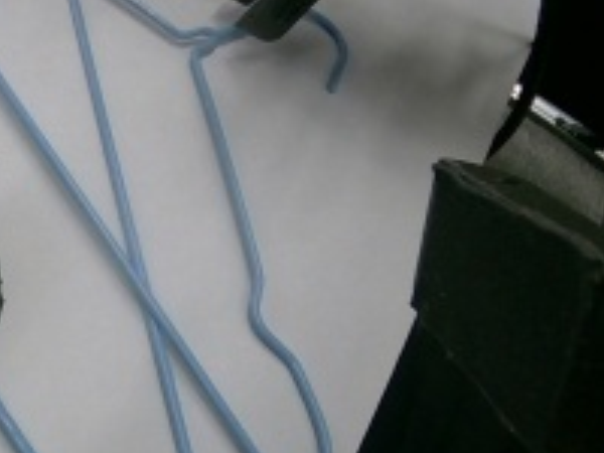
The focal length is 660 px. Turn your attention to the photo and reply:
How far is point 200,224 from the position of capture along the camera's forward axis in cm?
27.6

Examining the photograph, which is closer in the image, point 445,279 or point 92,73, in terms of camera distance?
point 445,279

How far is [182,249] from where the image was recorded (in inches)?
10.46

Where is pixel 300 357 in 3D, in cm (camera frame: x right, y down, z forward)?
(-0.1, 5.3, 26.4)

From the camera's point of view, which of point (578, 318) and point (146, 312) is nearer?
point (578, 318)

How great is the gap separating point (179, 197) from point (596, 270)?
0.213m

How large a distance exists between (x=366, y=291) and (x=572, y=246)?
0.213 meters

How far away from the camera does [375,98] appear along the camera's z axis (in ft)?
1.230

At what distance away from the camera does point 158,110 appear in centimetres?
30.0

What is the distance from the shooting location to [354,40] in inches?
15.60

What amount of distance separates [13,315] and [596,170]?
149.2cm

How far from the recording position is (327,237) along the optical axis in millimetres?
306

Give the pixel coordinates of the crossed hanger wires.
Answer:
(137,246)

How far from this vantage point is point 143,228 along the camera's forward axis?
262 millimetres

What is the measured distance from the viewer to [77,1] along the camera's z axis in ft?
1.020

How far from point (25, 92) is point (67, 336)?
4.53 inches

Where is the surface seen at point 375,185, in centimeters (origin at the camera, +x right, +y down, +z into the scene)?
(3.4, -2.0, 33.8)

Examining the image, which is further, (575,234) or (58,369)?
(58,369)
